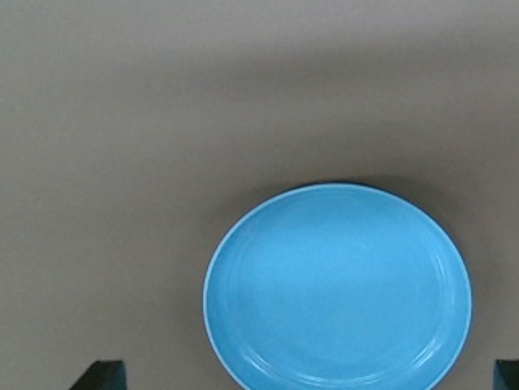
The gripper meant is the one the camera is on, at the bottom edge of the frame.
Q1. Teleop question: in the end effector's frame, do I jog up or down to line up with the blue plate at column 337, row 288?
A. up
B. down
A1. B. down

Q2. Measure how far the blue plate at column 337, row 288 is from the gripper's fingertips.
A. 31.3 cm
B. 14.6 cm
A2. A. 31.3 cm

